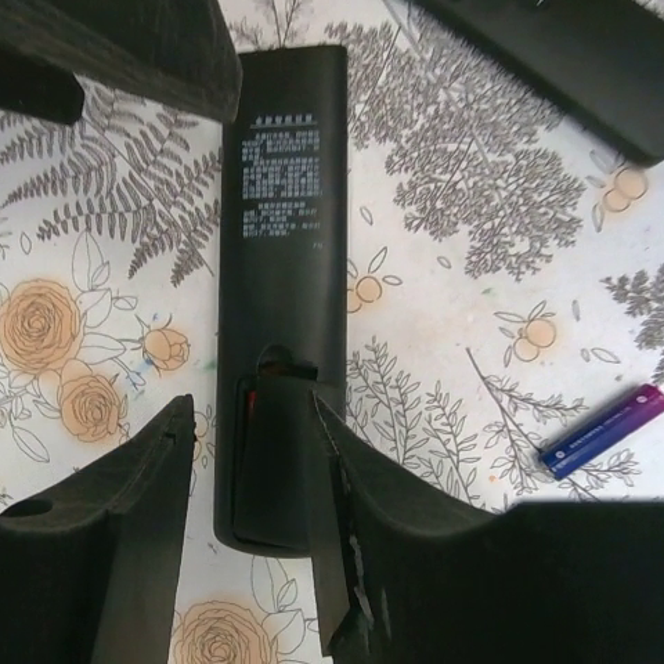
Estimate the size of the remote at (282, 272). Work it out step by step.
Actual span ≈ 17.7 cm
Edge pixels: (277, 555), (287, 49)
Span in pixels = √((287 - 277)² + (555 - 49)²) = 506 px
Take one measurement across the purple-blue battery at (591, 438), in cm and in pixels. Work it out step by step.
Actual span ≈ 4.2 cm
Edge pixels: (548, 468), (660, 393)
Span in pixels = √((660 - 548)² + (468 - 393)²) = 135 px
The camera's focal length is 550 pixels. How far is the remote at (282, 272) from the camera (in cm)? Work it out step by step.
Depth = focal length · actual span / span in pixels = 550 · 17.7 / 506 = 19.2 cm
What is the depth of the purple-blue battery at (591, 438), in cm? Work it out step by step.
Depth = focal length · actual span / span in pixels = 550 · 4.2 / 135 = 17.1 cm
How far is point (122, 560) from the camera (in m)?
0.067
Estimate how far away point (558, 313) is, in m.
0.187
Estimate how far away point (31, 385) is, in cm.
22.3
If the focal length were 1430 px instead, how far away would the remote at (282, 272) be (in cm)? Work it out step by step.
Depth = focal length · actual span / span in pixels = 1430 · 17.7 / 506 = 50.0 cm
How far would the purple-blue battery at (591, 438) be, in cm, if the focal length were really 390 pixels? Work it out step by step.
Depth = focal length · actual span / span in pixels = 390 · 4.2 / 135 = 12.1 cm
